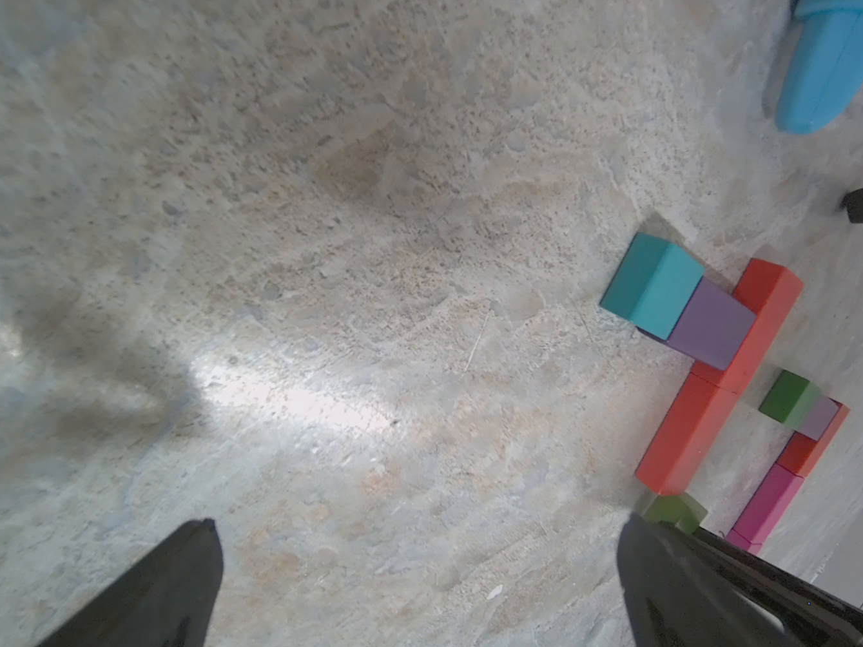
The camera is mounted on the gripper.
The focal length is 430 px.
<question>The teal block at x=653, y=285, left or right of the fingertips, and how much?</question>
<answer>It's 8.3 cm right.</answer>
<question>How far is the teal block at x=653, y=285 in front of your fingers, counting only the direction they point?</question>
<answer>That'd be 7.6 cm.</answer>
